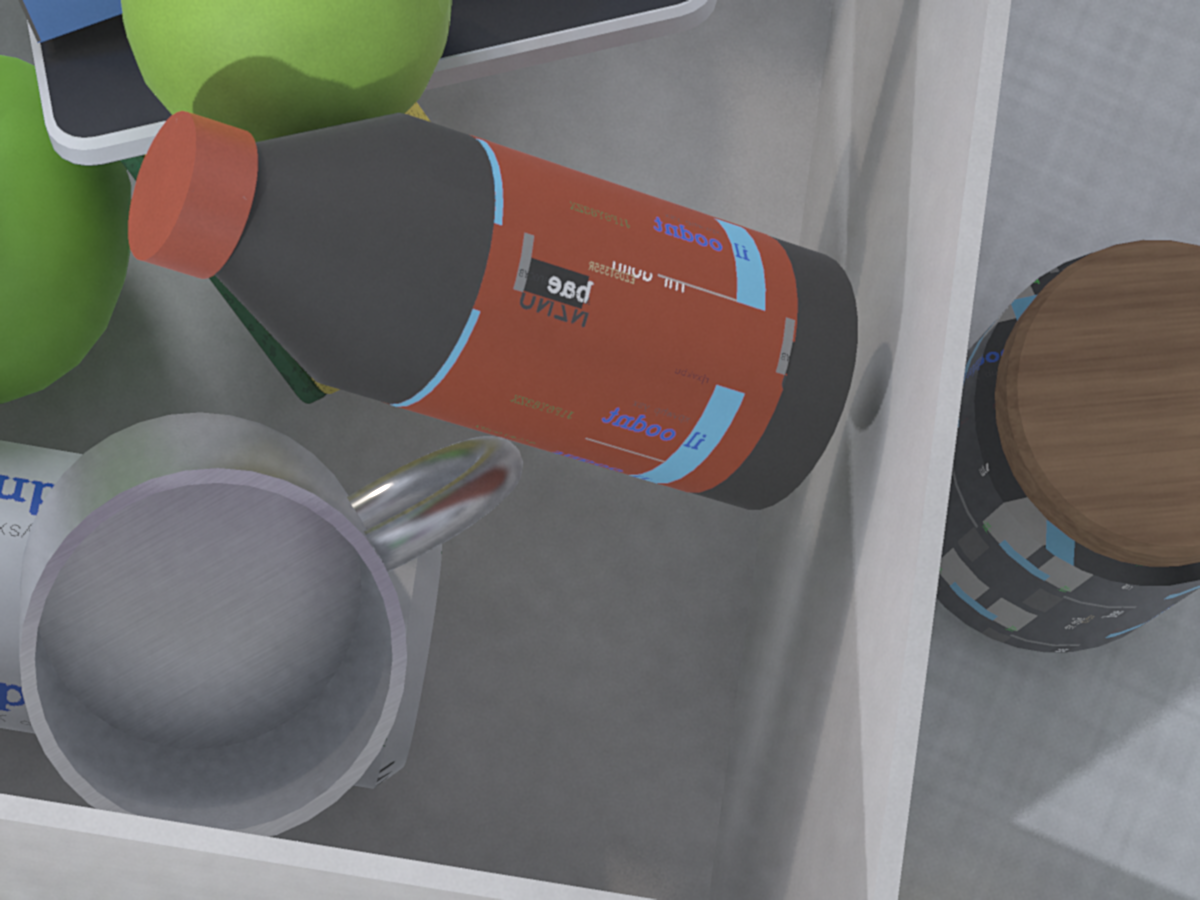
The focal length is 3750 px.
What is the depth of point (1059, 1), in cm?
97.5
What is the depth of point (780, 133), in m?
0.954
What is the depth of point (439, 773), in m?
0.907
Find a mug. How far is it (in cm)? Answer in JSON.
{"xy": [228, 616], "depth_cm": 83.6}
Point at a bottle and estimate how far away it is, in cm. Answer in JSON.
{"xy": [515, 296], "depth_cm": 72.5}
